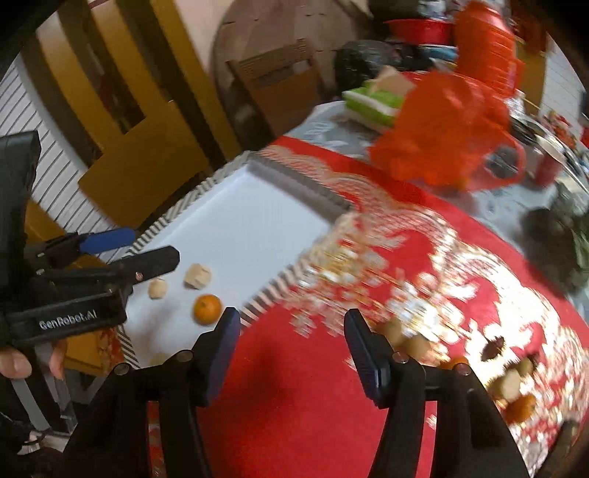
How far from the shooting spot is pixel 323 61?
2.249ft

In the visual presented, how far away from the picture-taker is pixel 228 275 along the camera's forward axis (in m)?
0.27

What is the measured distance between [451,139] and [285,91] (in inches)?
28.19

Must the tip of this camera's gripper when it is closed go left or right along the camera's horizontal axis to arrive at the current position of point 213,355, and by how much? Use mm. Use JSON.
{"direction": "left", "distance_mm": 32}

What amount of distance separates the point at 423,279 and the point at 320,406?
0.17m

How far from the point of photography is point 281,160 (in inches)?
14.61

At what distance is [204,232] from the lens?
1.045 ft

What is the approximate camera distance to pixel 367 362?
78 mm

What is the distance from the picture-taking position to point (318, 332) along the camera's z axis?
0.21m

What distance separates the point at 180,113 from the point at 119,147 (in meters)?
0.22

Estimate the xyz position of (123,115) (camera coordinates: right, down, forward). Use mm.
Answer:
(-554, -458, 487)

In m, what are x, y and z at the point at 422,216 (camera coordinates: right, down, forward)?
(0.168, -0.047, 0.251)

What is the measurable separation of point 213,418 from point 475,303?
30.5cm

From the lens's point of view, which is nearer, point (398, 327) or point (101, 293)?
point (101, 293)

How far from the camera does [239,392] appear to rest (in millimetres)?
193

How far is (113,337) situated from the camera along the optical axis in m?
0.26

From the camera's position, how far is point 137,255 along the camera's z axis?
0.381 ft

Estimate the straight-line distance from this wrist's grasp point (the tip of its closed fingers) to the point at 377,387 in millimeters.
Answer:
70

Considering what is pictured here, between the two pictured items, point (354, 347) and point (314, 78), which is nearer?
point (354, 347)

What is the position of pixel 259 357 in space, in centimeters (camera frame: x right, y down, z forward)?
(-3.2, 10.6, 21.0)

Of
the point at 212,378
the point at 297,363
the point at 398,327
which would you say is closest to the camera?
the point at 212,378

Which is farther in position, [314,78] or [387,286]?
[314,78]

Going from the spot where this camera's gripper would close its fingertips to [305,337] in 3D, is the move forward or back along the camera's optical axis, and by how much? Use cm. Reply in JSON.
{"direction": "forward", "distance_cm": 8.2}

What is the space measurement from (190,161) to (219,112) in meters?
0.22

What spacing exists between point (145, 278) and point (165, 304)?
0.592 ft

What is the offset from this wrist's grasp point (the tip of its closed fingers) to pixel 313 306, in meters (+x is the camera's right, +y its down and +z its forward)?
(0.022, 0.019, 0.098)

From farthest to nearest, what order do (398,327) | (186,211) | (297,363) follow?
(186,211), (297,363), (398,327)
